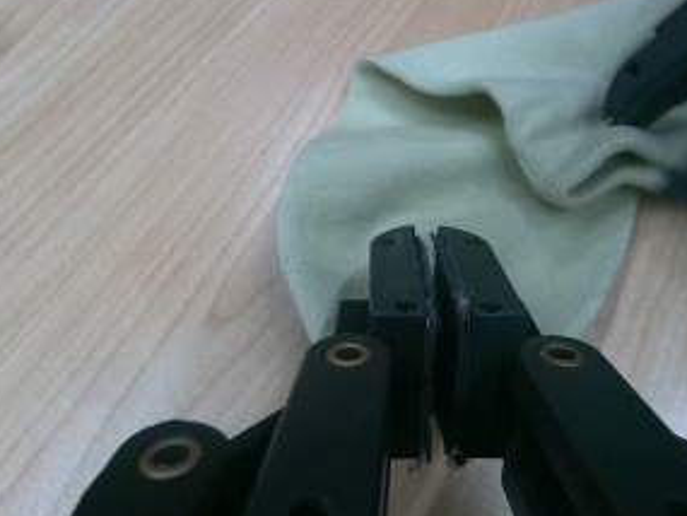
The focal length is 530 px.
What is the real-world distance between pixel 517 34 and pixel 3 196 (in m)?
0.137

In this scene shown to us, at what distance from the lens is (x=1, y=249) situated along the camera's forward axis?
0.129 metres

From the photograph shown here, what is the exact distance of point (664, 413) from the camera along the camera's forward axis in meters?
0.099

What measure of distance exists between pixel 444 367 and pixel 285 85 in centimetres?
9.9

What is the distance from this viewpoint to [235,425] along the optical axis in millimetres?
106

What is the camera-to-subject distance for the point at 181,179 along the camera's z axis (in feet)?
0.442

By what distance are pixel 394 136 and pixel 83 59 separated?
0.341ft

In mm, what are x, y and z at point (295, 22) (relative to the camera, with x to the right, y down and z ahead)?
(-14, -71, 159)

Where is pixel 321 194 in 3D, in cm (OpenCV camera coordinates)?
(-0.4, -1.2, 10.2)

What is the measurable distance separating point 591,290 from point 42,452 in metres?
0.112

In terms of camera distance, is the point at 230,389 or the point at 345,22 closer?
the point at 230,389

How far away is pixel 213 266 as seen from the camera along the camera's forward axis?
12.3 cm

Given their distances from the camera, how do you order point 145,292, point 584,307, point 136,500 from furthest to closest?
point 145,292
point 584,307
point 136,500

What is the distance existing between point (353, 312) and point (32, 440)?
73mm

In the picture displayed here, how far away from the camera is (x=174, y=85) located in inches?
5.93

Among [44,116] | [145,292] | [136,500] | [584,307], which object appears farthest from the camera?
[44,116]

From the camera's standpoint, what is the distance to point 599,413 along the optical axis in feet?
0.187

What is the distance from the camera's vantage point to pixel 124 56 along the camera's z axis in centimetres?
15.8

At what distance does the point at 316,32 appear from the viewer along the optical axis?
156mm

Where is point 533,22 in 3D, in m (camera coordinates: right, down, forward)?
(0.050, -0.061, 0.133)

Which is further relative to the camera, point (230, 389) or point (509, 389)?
point (230, 389)

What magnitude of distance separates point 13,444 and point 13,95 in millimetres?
99
